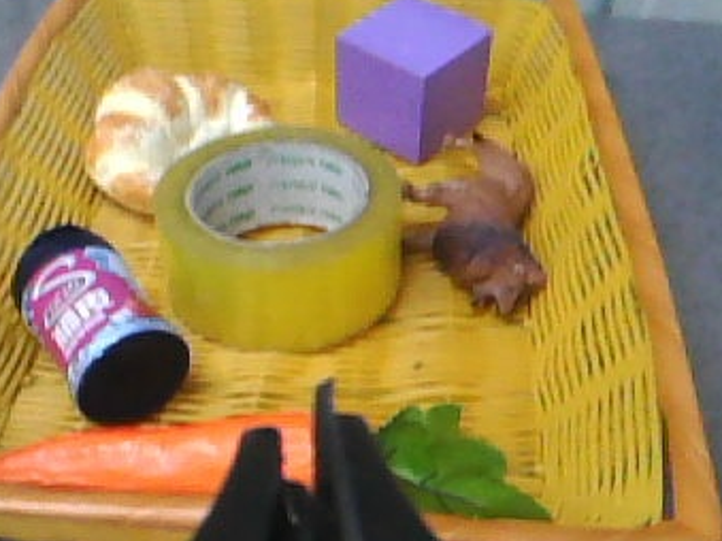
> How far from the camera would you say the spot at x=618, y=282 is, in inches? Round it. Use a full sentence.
The camera is separated from the spot at x=618, y=282 by 17 inches.
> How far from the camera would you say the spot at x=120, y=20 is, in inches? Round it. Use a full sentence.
The camera is separated from the spot at x=120, y=20 by 23 inches.
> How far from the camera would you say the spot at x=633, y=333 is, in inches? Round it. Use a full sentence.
The camera is separated from the spot at x=633, y=333 by 16 inches.
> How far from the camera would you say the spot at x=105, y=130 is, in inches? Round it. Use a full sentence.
The camera is separated from the spot at x=105, y=130 by 20 inches.
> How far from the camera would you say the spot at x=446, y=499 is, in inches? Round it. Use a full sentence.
The camera is separated from the spot at x=446, y=499 by 14 inches.
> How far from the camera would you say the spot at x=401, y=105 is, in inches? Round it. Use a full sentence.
The camera is separated from the spot at x=401, y=105 by 21 inches.
